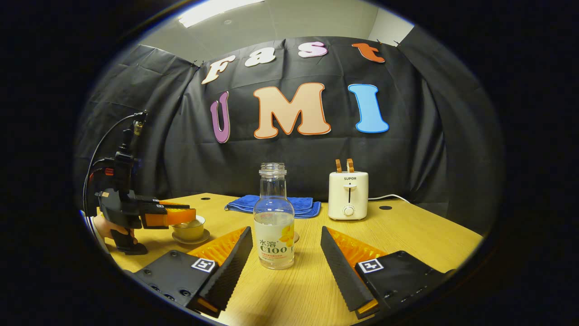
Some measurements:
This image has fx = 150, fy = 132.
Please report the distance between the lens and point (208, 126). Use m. approximately 0.782 m
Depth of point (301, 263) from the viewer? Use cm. approximately 20.2 cm
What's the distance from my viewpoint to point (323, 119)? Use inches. approximately 24.4 in
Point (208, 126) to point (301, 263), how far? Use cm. approximately 92.8 cm
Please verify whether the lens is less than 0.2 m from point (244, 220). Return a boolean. false
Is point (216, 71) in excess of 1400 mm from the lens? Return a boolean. false
